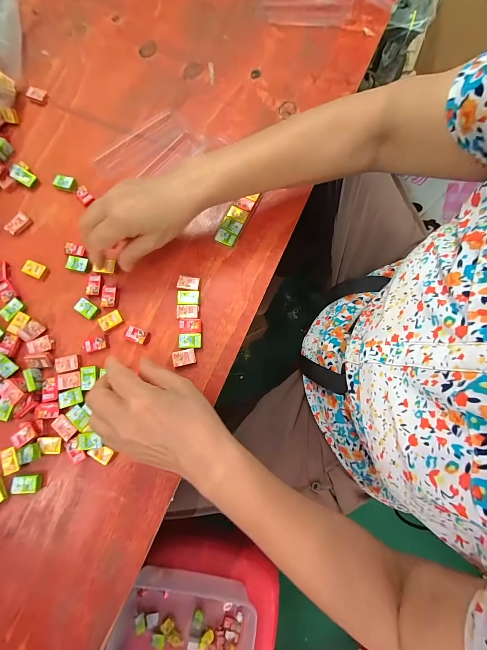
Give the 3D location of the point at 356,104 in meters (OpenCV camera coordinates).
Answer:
(0.107, -0.207, 0.256)

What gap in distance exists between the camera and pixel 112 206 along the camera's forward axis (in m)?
0.252

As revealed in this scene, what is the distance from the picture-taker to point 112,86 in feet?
1.285

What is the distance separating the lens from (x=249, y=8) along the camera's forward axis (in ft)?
1.369

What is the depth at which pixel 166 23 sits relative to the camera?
40.8 cm

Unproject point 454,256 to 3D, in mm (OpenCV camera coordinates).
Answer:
(170, -55, 218)

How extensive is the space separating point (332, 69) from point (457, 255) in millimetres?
362

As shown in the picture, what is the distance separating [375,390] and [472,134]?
21.4 centimetres

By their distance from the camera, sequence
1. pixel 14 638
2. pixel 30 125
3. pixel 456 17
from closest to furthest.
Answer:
pixel 14 638
pixel 30 125
pixel 456 17

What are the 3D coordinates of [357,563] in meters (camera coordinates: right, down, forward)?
(0.091, 0.189, 0.216)

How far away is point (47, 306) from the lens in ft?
1.062

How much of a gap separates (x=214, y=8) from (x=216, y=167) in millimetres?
370

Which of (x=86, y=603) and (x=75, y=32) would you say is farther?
(x=75, y=32)

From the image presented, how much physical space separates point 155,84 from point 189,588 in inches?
32.00

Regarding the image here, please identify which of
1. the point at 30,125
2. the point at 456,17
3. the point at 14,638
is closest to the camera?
the point at 14,638

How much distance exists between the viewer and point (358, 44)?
1.312 feet

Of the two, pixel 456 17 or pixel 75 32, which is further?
pixel 456 17

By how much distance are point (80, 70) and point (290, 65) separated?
1.004 feet

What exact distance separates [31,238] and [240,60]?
1.265 feet

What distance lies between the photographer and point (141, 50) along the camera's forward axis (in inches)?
15.70

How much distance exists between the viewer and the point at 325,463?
0.361 meters

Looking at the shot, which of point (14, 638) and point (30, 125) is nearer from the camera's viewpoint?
point (14, 638)

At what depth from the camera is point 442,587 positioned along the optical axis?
0.662 ft
